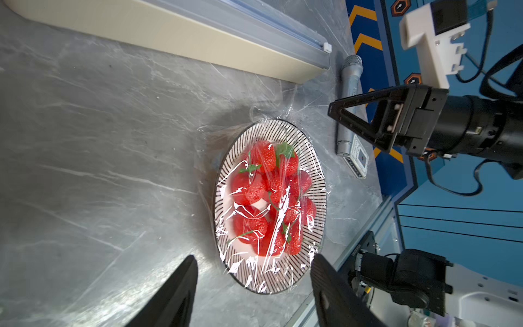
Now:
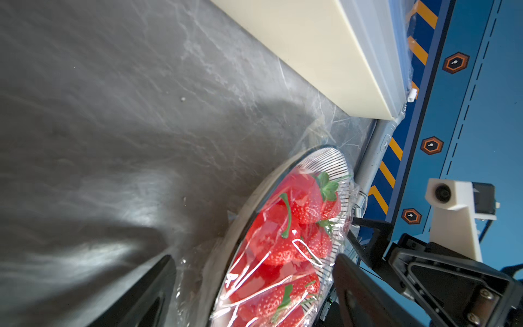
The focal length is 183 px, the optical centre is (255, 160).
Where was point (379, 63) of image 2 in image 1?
[262, 38]
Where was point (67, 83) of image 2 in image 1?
[107, 100]
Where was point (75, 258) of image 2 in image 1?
[126, 175]
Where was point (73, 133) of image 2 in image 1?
[114, 120]
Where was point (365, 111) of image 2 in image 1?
[302, 75]
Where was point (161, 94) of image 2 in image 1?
[145, 97]
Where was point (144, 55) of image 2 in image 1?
[134, 83]
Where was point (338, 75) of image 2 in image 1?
[248, 56]
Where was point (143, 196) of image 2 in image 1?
[150, 147]
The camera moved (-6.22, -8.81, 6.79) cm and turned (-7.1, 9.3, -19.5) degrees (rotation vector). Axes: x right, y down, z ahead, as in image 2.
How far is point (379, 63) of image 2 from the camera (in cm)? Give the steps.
In image 1: (262, 38)
Lens distortion: small, but non-square pixels can throw off triangulation
Depth: about 12.6 cm
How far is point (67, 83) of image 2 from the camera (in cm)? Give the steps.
In image 1: (107, 100)
Lens distortion: small
With the camera's turn undone = (107, 100) rotated by (7.1, -9.3, 19.5) degrees = (78, -3)
Parallax in y = -3 - 83 = -86 px
Pixels from centre = -3 - 160 = -163 px
Depth = (focal length * move down - pixels from centre * move ahead) / parallax = (183 * (-8.81) - (-163) * 6.79) / (-86) = (-1612.23 - (-1106.77)) / (-86) = -505.46 / (-86) = 5.9 cm
